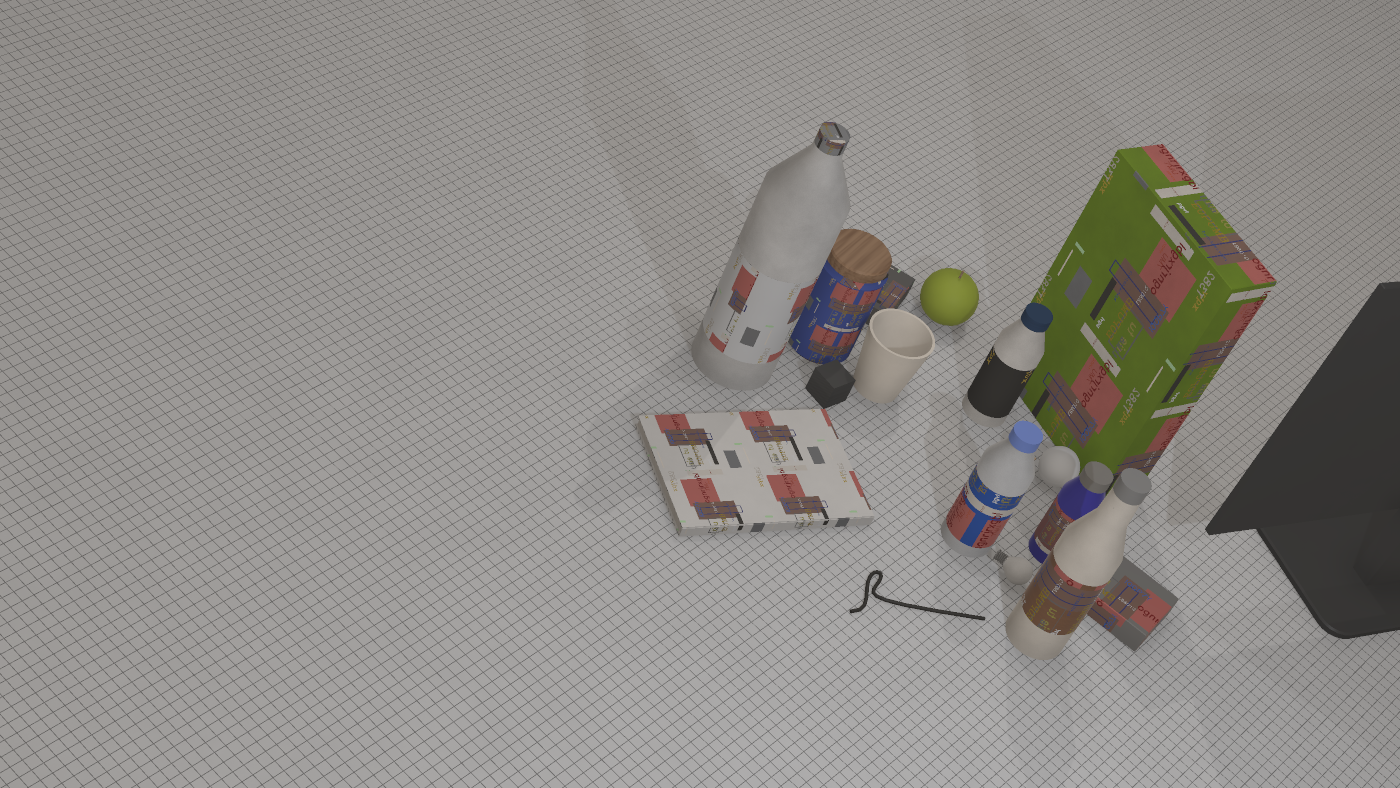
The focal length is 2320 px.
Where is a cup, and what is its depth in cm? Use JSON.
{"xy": [891, 354], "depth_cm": 234.1}
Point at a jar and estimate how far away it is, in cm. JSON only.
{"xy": [842, 297], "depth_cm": 234.1}
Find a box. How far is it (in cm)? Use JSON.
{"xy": [1140, 313], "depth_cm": 230.0}
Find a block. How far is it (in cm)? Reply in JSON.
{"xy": [830, 384], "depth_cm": 235.1}
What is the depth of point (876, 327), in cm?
239.0
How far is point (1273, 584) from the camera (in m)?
2.397
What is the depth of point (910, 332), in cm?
239.8
